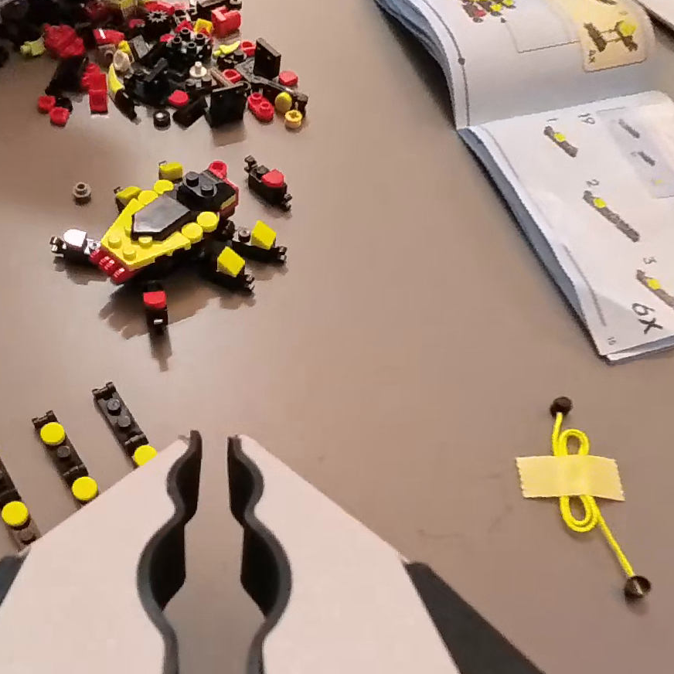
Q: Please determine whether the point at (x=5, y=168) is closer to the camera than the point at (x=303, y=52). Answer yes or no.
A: Yes
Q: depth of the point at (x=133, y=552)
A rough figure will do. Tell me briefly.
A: The point at (x=133, y=552) appears at a camera distance of 9 centimetres.
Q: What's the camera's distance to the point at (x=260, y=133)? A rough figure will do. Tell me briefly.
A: The z-distance from the camera to the point at (x=260, y=133) is 31 centimetres.
